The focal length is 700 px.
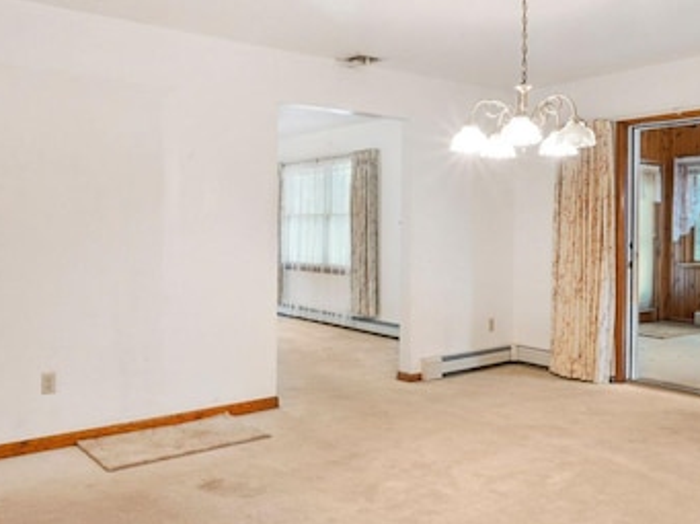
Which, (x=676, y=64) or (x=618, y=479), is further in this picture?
(x=676, y=64)

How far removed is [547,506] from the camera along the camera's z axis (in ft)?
10.8

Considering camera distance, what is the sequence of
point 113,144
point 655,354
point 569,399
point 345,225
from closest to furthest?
point 113,144, point 569,399, point 655,354, point 345,225

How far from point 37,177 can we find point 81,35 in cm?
89

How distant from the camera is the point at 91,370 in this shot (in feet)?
14.0

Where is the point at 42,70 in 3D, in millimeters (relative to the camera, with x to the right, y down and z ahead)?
(-1771, -1104, 4014)

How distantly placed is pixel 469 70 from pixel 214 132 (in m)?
2.22

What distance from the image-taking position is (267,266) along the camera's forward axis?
16.3ft

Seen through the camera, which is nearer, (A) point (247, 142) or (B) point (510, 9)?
(B) point (510, 9)

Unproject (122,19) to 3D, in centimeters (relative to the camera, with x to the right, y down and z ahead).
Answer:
(-140, -149, 426)

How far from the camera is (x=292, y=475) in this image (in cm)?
369

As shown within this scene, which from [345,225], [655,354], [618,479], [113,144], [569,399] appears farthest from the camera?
[345,225]

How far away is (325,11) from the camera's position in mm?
4034

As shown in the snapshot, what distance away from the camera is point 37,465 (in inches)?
153

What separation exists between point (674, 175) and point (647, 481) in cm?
695

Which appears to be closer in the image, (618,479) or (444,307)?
(618,479)

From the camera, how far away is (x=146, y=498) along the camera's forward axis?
3.42 metres

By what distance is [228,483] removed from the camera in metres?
3.58

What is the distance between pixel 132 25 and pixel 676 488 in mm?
4039

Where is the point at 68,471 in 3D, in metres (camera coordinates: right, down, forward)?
(-1.49, 1.10, 3.79)

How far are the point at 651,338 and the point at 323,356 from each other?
162 inches

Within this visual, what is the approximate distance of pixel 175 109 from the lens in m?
4.51

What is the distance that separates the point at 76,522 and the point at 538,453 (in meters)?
2.45
